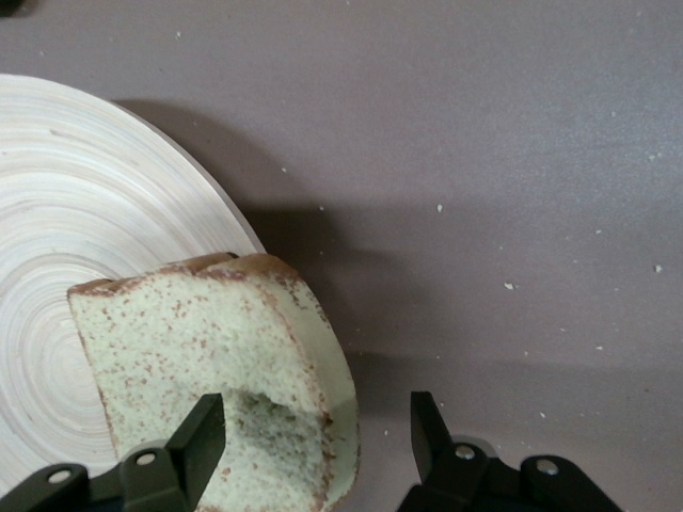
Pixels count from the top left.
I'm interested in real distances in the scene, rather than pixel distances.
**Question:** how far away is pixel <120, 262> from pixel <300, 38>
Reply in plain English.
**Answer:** In the real scene, pixel <300, 38> and pixel <120, 262> are separated by 143 mm, point to point.

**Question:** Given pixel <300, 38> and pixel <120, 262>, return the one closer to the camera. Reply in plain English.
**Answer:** Between pixel <300, 38> and pixel <120, 262>, the lens is nearest to pixel <300, 38>.

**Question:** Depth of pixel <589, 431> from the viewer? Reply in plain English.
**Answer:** Pixel <589, 431> sits 180 mm from the camera.

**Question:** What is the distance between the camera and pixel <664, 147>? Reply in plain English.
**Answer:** The distance between the camera and pixel <664, 147> comes out to 158 mm.

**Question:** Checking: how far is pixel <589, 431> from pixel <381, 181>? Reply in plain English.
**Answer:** The vector from pixel <589, 431> to pixel <381, 181> has a length of 143 mm.

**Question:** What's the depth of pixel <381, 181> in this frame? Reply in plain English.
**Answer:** From the viewpoint of this photo, pixel <381, 181> is 186 mm away.

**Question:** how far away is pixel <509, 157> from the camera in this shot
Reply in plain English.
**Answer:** From where the picture was taken, pixel <509, 157> is about 171 mm away.

